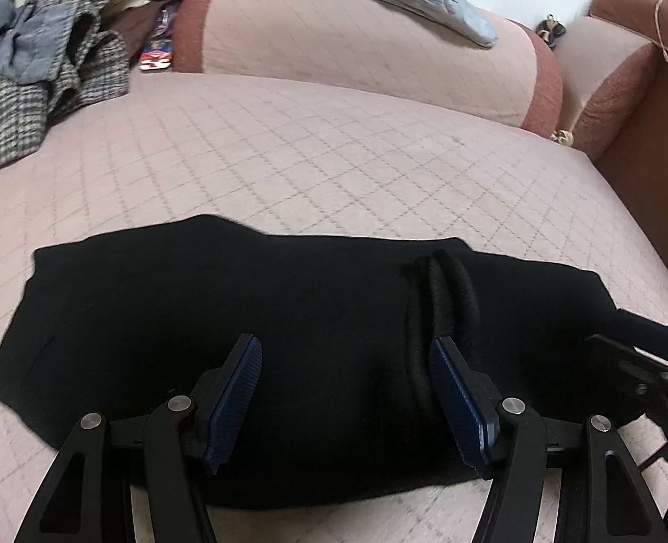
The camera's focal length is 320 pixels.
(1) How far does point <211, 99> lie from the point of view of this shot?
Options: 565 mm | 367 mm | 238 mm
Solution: 367 mm
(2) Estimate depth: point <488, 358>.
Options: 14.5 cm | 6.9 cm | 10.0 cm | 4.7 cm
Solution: 14.5 cm
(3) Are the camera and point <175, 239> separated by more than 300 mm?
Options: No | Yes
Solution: No
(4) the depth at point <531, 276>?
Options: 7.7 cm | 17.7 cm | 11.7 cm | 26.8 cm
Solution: 17.7 cm
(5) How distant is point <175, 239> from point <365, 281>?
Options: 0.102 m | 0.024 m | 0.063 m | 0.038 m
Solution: 0.102 m
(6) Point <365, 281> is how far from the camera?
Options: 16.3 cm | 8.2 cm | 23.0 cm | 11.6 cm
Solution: 16.3 cm
